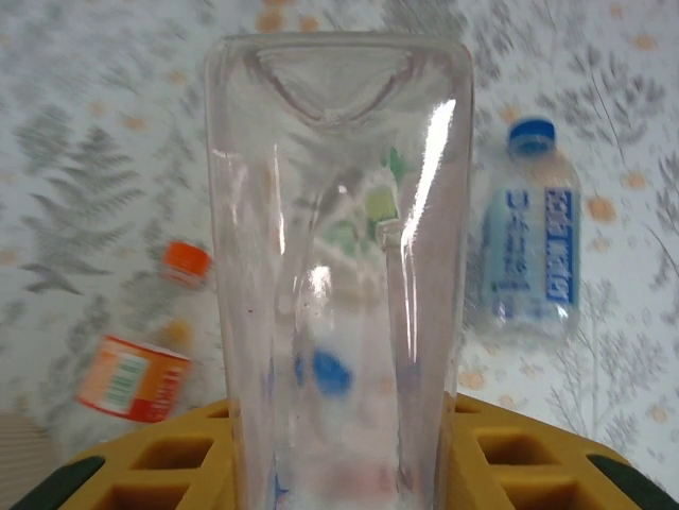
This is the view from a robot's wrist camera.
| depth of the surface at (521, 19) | 380mm. |
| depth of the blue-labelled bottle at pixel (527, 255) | 251mm. |
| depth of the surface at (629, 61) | 357mm. |
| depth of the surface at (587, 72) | 357mm. |
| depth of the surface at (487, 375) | 285mm. |
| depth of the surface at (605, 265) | 303mm. |
